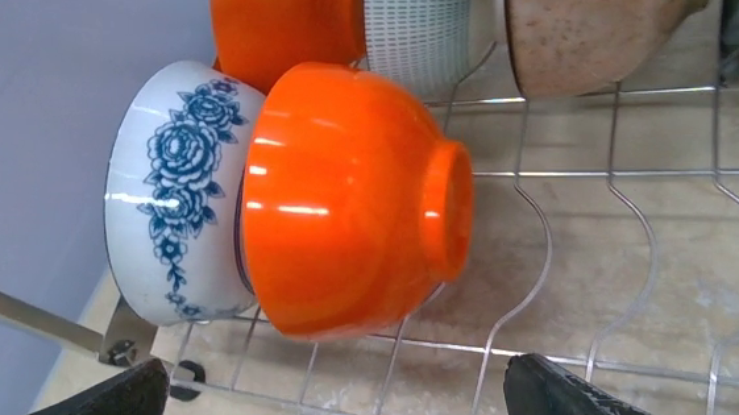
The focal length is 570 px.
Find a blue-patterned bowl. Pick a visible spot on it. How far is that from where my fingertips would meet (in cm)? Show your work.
Where the fingertips would meet: pixel (344, 367), depth ≈ 14.8 cm
Blue-patterned bowl: pixel (178, 157), depth ≈ 20.5 cm
Forward = object depth − fingertip depth = 20.5 − 14.8 = 5.7 cm
Right of the fingertips ≈ -6.3 cm
Down from the fingertips ≈ -6.6 cm
Distance = √(forward² + right² + down²) = √(5.7² + (-6.3)² + (-6.6)²) = 10.8 cm
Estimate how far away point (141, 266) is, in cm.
21.1
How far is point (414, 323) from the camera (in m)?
0.291
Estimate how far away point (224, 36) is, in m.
0.259
